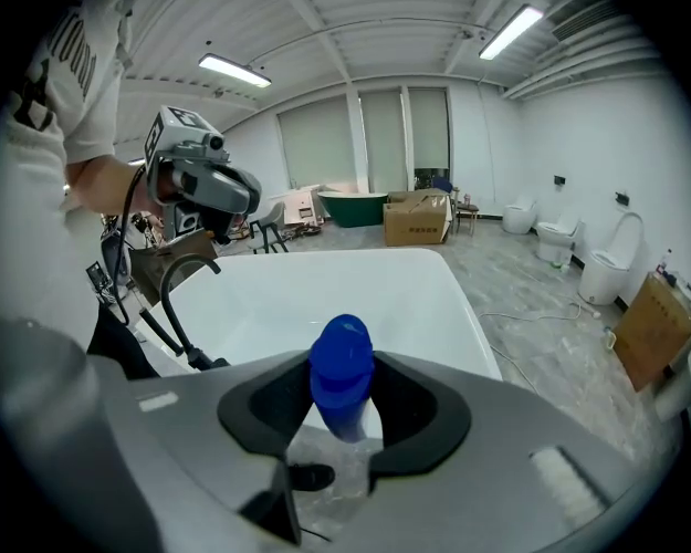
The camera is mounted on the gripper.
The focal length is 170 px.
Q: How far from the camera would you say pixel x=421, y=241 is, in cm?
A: 203.0 centimetres
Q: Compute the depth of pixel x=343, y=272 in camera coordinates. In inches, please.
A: 34.8 inches
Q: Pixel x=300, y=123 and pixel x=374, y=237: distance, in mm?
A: 2967 millimetres
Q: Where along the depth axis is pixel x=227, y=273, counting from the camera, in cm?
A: 104.4 centimetres
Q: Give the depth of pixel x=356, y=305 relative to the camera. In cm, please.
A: 92.5 centimetres
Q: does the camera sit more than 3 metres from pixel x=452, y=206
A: nope
